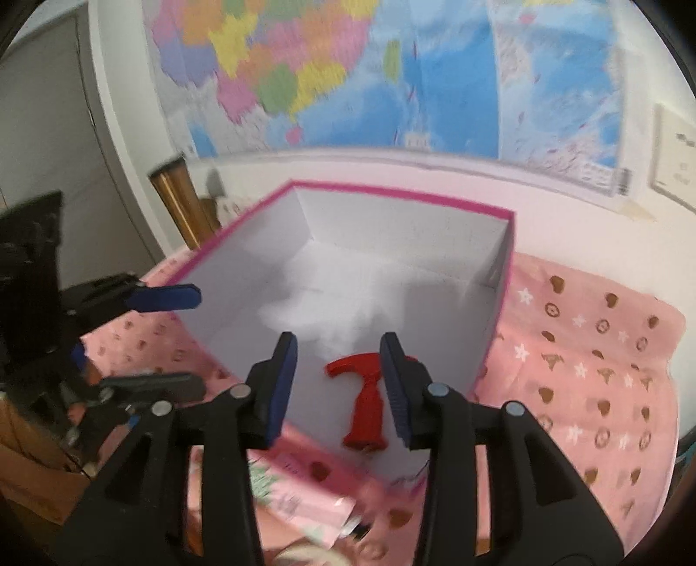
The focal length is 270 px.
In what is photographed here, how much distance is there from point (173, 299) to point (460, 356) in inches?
9.81

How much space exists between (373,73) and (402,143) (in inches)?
3.41

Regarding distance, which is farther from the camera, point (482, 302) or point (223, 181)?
point (223, 181)

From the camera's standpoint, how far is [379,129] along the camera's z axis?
270 mm

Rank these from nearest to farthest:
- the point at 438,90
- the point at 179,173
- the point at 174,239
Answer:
the point at 438,90
the point at 179,173
the point at 174,239

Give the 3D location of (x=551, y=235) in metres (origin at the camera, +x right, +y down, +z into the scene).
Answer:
(0.227, -0.039, 0.215)

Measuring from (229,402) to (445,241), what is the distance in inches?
10.47

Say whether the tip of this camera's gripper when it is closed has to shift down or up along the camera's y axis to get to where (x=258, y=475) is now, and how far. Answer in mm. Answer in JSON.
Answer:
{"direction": "down", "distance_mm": 115}

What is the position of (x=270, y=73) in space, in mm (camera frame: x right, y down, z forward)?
(-95, -281, 292)

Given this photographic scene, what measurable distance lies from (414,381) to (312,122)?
33.7 cm

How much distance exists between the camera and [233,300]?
32.9 centimetres

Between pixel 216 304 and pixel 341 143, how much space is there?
0.837 ft

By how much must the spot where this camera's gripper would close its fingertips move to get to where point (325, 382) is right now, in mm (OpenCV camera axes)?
(-13, 69, 114)

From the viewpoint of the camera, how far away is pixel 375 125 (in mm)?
270

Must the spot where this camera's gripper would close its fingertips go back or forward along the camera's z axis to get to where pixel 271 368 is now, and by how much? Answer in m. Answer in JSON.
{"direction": "back", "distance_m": 0.040}

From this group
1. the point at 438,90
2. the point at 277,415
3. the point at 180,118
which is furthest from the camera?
the point at 180,118

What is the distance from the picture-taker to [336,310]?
1.009ft

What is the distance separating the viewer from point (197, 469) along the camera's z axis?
163 mm

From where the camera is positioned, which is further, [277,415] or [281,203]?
[281,203]

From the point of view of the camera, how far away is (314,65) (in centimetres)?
25.4

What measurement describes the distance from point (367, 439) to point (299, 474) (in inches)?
2.69

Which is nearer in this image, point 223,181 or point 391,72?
point 391,72

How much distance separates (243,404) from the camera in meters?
0.07

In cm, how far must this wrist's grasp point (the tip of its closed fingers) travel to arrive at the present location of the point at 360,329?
15.4

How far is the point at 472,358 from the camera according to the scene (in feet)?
0.72

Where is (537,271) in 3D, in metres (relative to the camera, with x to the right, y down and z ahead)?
(0.212, -0.002, 0.227)

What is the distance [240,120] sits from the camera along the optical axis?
0.39 m
